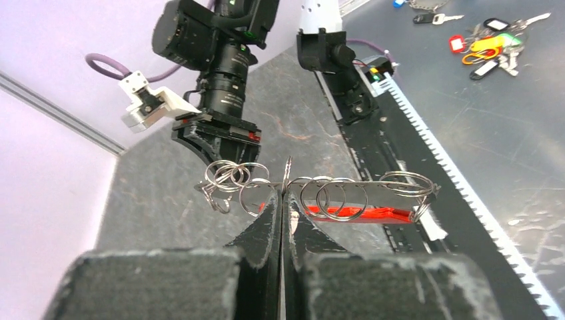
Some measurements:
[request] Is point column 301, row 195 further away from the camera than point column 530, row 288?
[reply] No.
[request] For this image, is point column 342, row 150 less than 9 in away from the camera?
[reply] No.
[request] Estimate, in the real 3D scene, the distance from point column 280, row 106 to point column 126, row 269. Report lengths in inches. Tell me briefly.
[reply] Best guess: 26.3 in.
